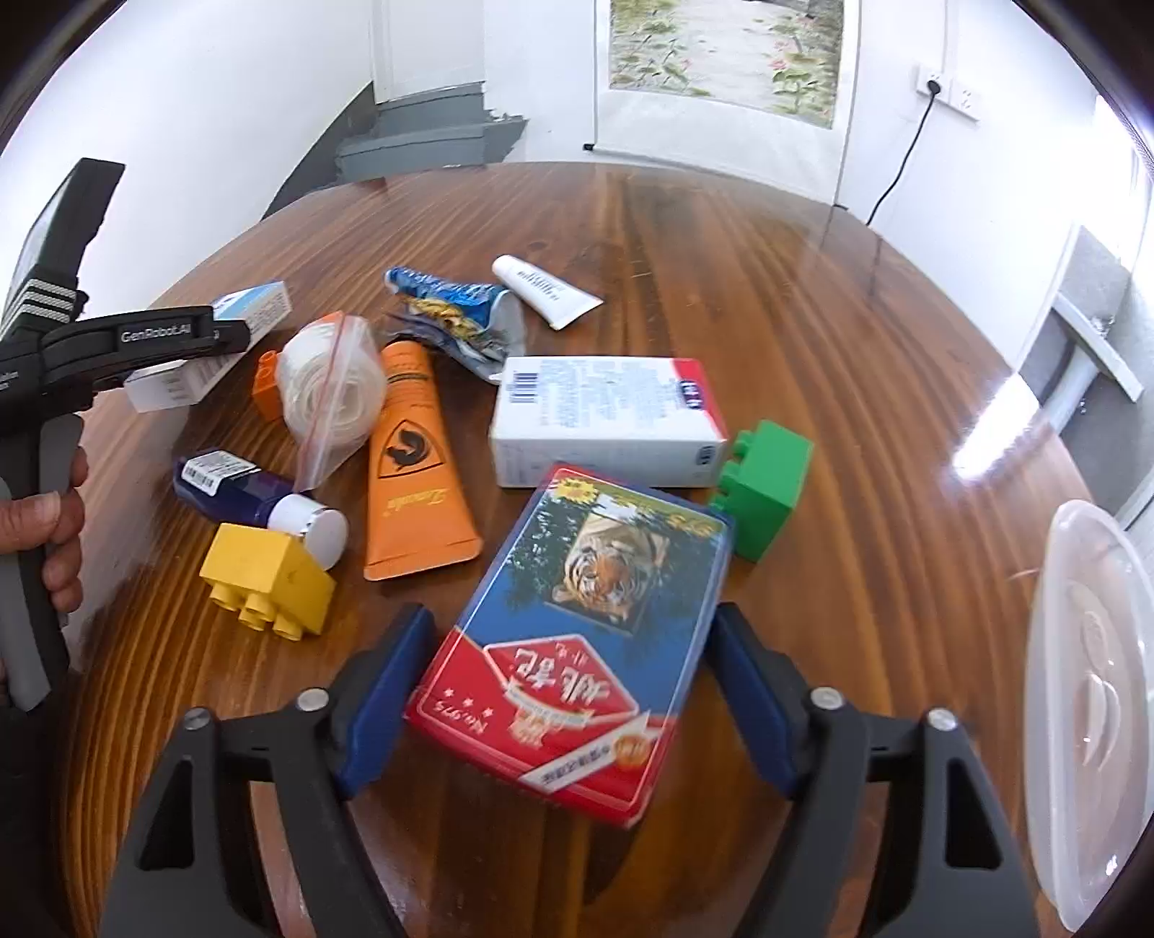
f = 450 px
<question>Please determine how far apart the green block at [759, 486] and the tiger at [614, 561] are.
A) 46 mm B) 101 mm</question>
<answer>A) 46 mm</answer>
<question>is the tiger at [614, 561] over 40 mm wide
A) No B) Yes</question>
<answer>A) No</answer>
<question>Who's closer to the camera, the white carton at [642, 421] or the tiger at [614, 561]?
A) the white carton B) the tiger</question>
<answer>B) the tiger</answer>
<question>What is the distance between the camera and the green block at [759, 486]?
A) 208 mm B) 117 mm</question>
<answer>B) 117 mm</answer>
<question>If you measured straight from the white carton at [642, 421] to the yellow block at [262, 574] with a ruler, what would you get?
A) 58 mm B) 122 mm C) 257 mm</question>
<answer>B) 122 mm</answer>
